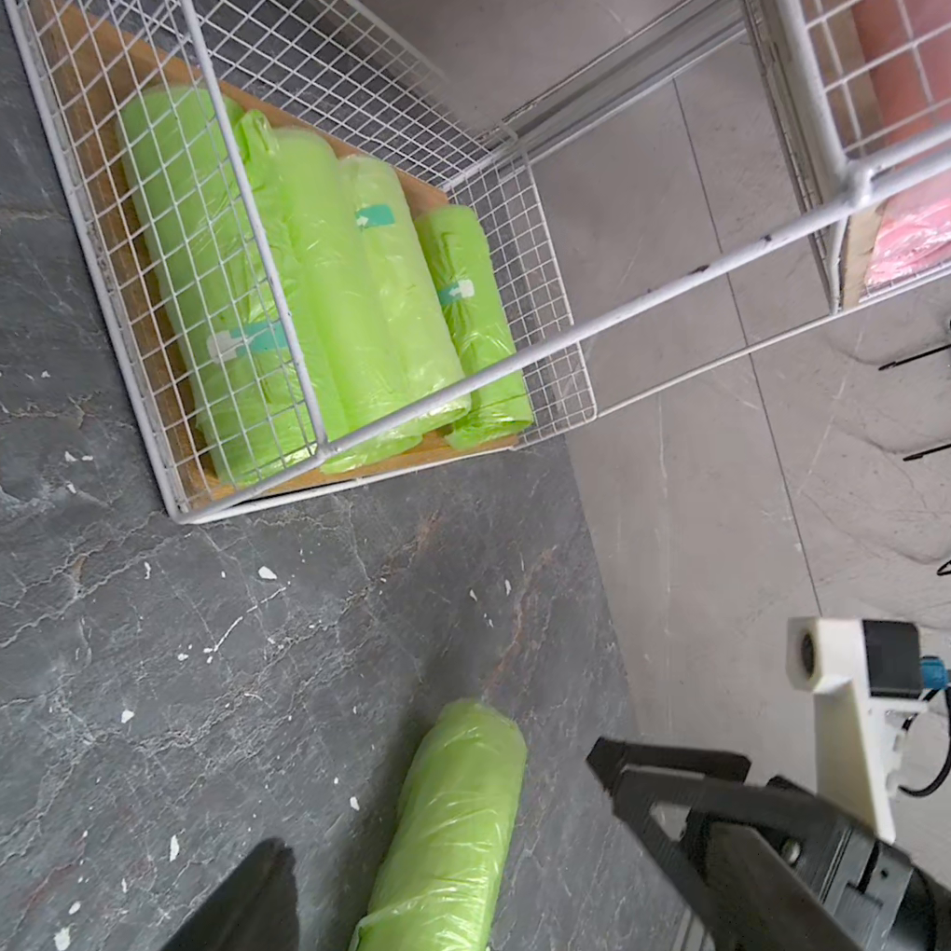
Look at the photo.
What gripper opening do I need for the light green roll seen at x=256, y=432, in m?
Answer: 0.036 m
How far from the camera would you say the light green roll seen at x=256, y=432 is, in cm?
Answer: 22.5 cm
